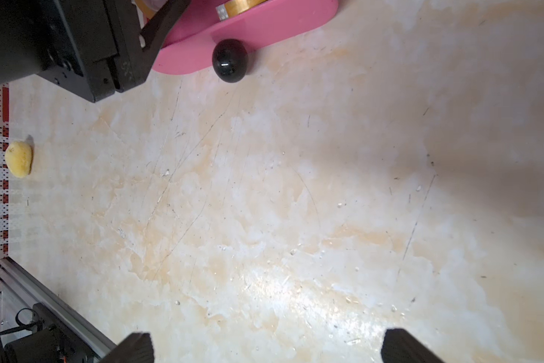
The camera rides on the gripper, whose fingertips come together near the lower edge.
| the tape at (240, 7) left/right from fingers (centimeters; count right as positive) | -1.7 |
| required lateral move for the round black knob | left |
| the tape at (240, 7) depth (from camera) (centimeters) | 17.5 |
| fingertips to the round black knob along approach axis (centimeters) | 17.1 |
